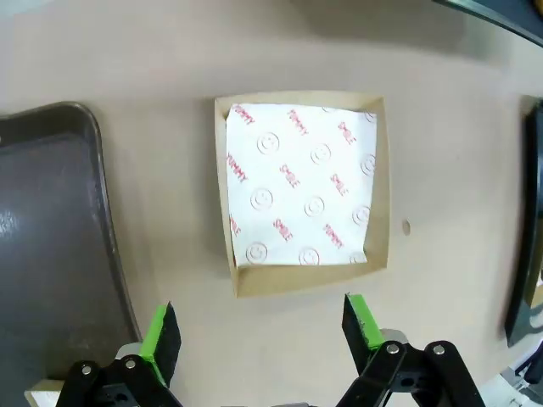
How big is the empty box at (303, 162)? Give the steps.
Physical size: about 14.9 cm
Edge pixels: (297, 91), (314, 287)
Size in pixels = sqrt((314 - 297)^2 + (287 - 91)^2) = 197 px
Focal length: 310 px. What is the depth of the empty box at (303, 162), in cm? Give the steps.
Depth = focal length * physical size / size in pixels = 310 * 14.9 / 197 = 23.4 cm
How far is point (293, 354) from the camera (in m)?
0.281
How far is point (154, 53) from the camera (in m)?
0.207
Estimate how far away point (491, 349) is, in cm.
38.3
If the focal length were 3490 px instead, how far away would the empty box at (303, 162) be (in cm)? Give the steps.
Depth = focal length * physical size / size in pixels = 3490 * 14.9 / 197 = 264.0 cm
